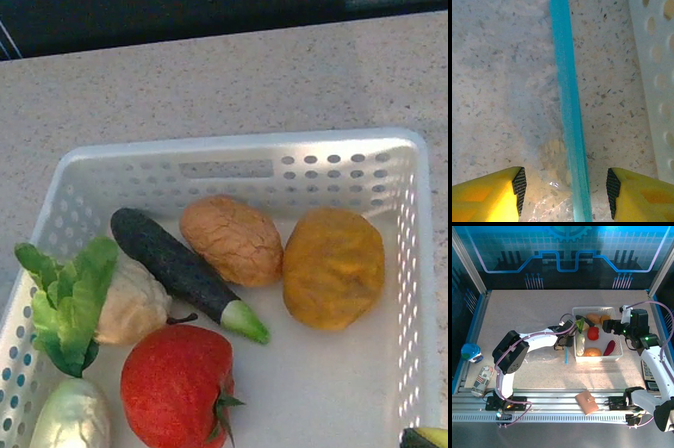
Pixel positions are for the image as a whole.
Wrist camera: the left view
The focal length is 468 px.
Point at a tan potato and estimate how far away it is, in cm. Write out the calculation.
Location: (231, 240)
Edge pixels: (211, 265), (261, 214)
Size in the image = √((261 - 211)² + (265 - 214)²) = 71 px
Physical size ≈ 5.0 cm
Distance = focal length × physical size / size in the image = 468 × 5.0 / 71 = 33.0 cm
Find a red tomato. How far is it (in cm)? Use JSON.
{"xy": [174, 389], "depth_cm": 25.9}
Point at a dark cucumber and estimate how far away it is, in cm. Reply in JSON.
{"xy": [182, 272], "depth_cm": 34.2}
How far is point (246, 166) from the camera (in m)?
0.33
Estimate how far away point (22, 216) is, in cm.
46.2
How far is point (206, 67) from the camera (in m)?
0.48
